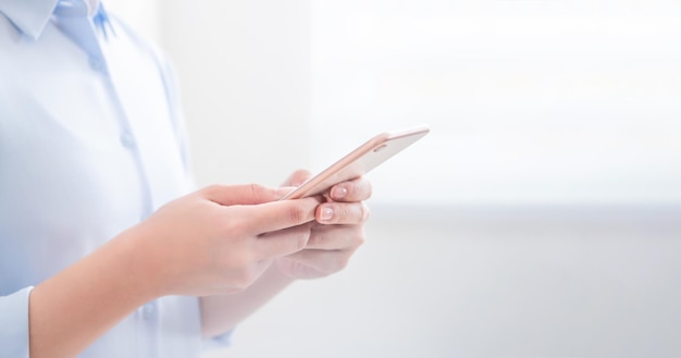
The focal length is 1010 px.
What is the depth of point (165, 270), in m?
0.73
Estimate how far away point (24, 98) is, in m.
0.77
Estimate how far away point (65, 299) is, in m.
0.72
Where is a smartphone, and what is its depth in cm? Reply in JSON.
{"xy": [359, 161], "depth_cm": 75.7}
